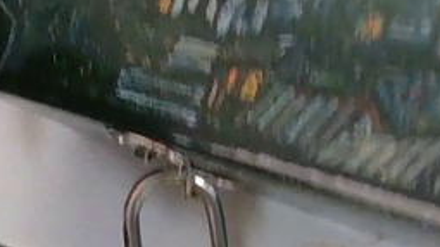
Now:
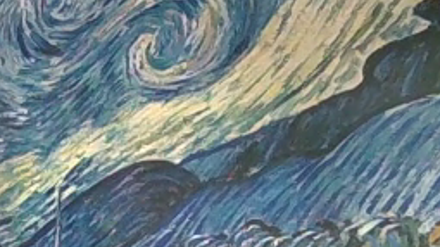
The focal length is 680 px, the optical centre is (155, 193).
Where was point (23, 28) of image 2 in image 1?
out of view
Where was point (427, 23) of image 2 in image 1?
out of view
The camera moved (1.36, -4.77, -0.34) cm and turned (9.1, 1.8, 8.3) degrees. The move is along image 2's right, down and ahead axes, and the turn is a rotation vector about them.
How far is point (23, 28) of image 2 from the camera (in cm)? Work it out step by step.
Match in image 1: out of view, so can't triangulate
Depth by eye ≈ 19.0 cm
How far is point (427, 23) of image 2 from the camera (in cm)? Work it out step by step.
Match in image 1: out of view, so can't triangulate
Depth by eye ≈ 11.5 cm
